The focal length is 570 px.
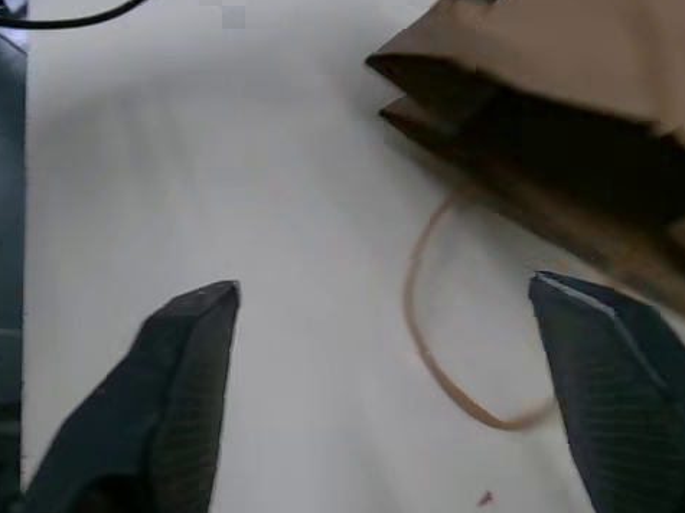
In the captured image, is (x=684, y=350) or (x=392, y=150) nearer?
(x=684, y=350)

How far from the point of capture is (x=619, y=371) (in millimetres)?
72

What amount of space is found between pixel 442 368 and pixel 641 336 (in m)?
0.18

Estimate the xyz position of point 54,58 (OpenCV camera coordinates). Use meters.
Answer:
(-0.201, -0.138, 0.384)

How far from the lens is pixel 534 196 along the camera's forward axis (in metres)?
0.29

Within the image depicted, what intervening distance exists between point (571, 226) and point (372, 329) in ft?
0.36

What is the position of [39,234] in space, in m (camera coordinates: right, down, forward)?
(-0.168, -0.012, 0.310)

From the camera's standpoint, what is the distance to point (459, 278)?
10.95 inches

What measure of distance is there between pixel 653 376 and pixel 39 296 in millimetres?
293

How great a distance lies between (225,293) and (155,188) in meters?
0.25

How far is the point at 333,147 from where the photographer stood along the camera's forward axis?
1.093 ft

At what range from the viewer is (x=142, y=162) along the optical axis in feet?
1.09

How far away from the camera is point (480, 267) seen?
0.28 meters

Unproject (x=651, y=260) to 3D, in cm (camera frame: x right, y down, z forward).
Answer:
(14.1, 0.2, 26.2)

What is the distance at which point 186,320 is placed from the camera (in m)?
0.08

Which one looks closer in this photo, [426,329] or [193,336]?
[193,336]

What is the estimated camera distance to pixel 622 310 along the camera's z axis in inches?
3.05

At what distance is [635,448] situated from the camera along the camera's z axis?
6.9 centimetres

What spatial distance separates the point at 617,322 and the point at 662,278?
8.41 inches

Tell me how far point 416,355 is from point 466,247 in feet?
0.22
